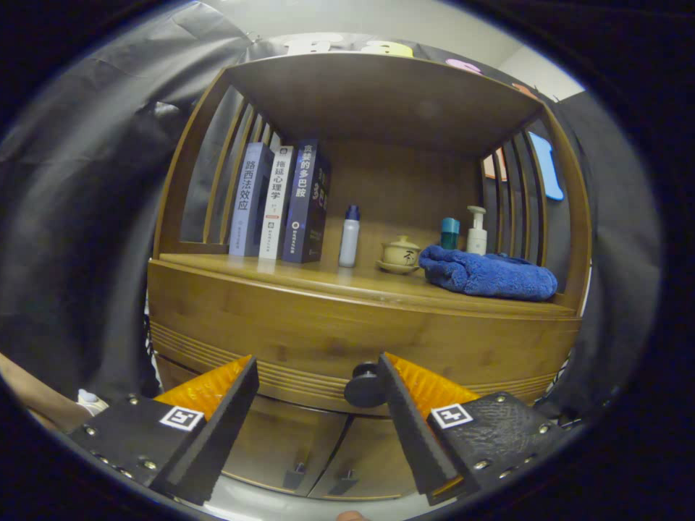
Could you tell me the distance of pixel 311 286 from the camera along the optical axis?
20.6 centimetres

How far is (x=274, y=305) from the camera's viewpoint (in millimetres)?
193

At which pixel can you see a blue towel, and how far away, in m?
[489, 276], 0.234 m

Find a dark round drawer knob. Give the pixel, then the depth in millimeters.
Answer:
(365, 387), 154 millimeters

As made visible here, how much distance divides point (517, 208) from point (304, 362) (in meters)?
0.466

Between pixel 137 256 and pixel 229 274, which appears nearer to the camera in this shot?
pixel 229 274

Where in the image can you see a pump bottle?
[476,230]

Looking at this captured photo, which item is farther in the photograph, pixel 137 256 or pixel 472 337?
pixel 137 256

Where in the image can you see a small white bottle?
(349, 237)

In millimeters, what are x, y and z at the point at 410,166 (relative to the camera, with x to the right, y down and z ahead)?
(164, -273, 547)

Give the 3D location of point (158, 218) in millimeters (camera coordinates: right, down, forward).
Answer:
(-236, -65, 227)

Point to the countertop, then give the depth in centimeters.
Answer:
[359,285], 22.4 centimeters

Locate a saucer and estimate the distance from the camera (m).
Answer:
[399, 269], 0.441 m

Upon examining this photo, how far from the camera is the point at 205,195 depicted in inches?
23.42

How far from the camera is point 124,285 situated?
1.332 ft

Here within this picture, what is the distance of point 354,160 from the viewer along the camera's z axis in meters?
0.557

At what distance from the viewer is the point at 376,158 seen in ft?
1.814

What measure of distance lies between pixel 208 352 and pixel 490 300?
1.013 feet

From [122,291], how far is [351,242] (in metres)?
0.605

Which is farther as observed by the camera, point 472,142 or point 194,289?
point 472,142

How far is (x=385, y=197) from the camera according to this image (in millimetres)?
554

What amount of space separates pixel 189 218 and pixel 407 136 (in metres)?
0.632

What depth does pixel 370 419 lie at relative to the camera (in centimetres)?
19.0
